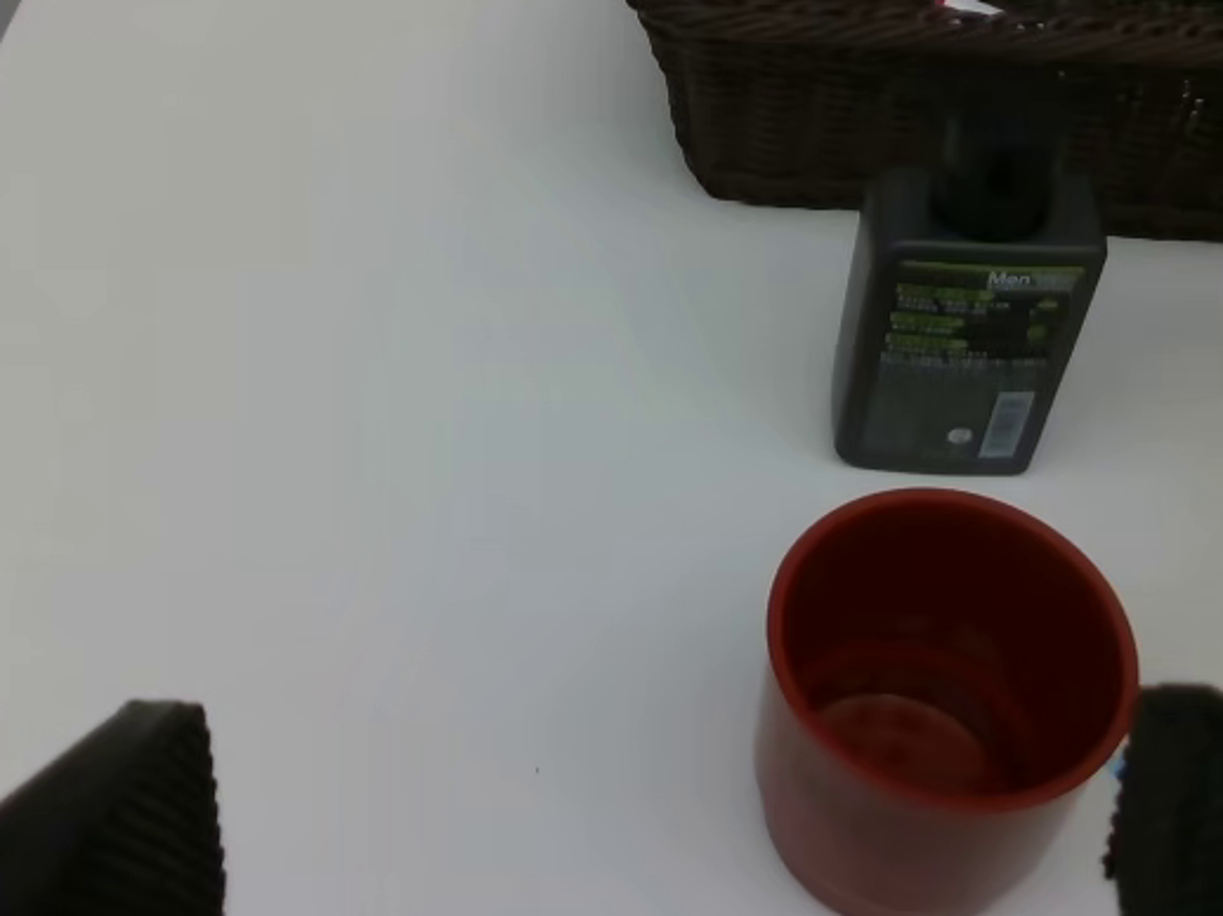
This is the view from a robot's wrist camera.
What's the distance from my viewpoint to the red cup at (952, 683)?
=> 0.389 m
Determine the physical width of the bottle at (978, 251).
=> 0.063 m
